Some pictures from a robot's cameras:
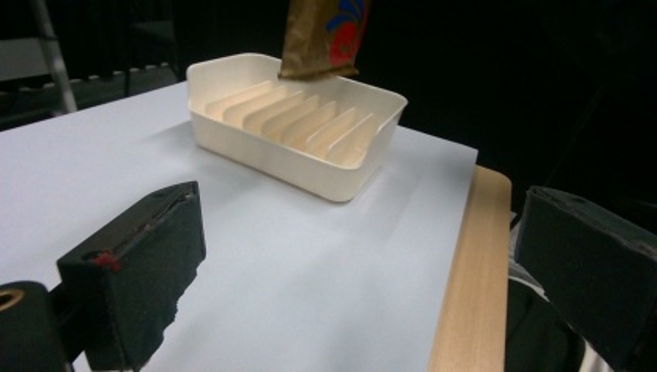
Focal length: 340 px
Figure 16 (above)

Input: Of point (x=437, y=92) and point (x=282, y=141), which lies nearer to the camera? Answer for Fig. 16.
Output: point (x=282, y=141)
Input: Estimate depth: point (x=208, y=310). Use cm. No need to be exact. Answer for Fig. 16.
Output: 24
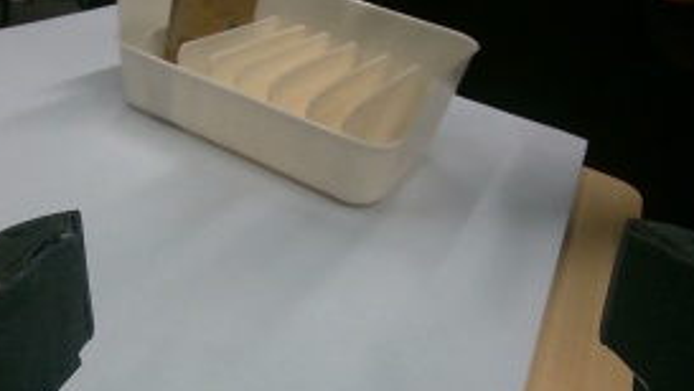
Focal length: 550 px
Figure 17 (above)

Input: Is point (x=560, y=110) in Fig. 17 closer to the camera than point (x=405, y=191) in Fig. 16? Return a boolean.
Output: False
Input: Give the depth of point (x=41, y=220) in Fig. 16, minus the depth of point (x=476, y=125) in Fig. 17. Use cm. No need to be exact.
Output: -24
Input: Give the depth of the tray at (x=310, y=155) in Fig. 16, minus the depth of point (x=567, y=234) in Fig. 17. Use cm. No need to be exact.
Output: -10
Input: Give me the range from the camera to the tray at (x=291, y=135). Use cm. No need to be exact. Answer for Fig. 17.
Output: 35
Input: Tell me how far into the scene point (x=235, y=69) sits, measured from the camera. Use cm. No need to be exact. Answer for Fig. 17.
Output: 38
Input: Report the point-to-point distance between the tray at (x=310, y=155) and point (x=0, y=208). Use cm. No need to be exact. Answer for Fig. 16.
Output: 27
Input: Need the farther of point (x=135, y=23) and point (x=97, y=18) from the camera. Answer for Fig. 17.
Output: point (x=97, y=18)
